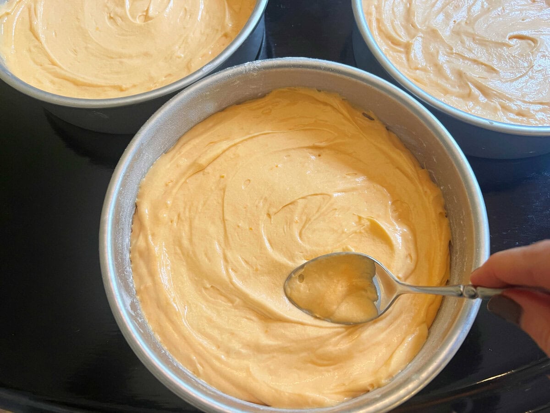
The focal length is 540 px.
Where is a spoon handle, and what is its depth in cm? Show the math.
Position in the image: (457, 291)
Endpoints: (403, 292), (503, 291)
Size in the image = sqrt((503 - 403)**2 + (292 - 291)**2) = 100 px
Real size ~ 4.9 cm
Distance = focal length * real size / size in the image = 540 * 4.9 / 100 = 26.5 cm
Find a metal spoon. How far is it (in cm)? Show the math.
Position in the image: (357, 288)
Endpoints: (284, 287), (500, 292)
Size in the image = sqrt((500 - 284)**2 + (292 - 287)**2) = 216 px
Real size ~ 12.6 cm
Distance = focal length * real size / size in the image = 540 * 12.6 / 216 = 31.5 cm
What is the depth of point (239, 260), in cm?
32.7
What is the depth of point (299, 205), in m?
0.34
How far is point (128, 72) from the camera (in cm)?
40.4
